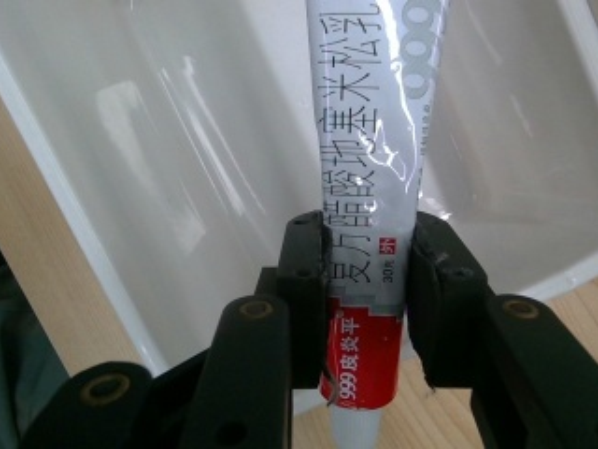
viewer distance to the silver-and-red ointment tube near column 374, row 201: 8.9 cm
viewer distance to pixel column 17, row 124: 13.9 cm
viewer distance to pixel column 425, row 423: 26.8 cm
viewer distance to pixel column 316, row 253: 8.6 cm
viewer distance to pixel column 283, row 229: 26.0 cm
